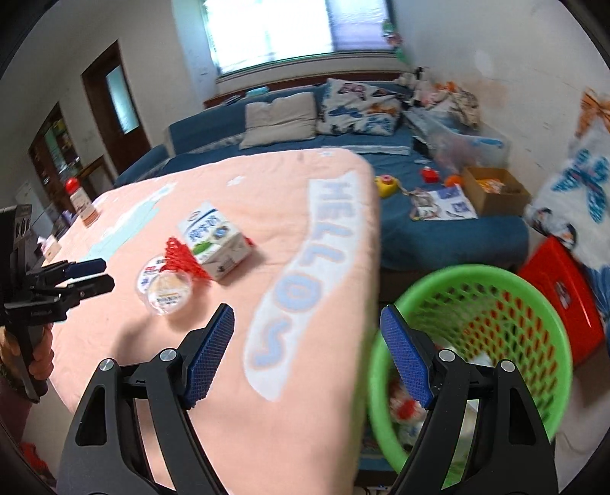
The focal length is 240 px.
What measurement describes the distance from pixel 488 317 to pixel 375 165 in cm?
97.7

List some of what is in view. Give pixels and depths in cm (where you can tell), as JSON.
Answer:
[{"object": "white milk carton", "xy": [214, 238], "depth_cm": 27.7}, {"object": "red box", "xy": [561, 289]}, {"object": "blue sofa", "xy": [439, 229], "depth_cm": 70.9}, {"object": "red plastic net", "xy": [183, 257]}, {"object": "clear round cup", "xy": [168, 293]}, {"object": "green basket", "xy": [546, 307]}]

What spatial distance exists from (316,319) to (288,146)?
5.004 ft

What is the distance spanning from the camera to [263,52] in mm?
1925

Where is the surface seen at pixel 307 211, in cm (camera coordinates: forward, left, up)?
(37.3, 0.0, 5.5)

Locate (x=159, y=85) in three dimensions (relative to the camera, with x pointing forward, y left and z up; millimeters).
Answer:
(1594, 1494, 1614)

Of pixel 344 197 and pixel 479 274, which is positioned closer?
pixel 479 274

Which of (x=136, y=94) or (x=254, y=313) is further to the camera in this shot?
(x=136, y=94)

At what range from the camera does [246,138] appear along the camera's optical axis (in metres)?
1.70

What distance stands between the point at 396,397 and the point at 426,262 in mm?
546

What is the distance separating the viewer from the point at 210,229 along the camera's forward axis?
0.951 ft

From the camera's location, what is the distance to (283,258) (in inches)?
12.04

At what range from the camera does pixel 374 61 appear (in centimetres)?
178.2

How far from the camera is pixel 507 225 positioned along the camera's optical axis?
642mm

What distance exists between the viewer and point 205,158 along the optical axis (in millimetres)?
1745

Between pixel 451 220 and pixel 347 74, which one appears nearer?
pixel 451 220

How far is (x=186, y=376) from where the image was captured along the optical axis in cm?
6.4

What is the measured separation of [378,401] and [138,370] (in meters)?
0.18
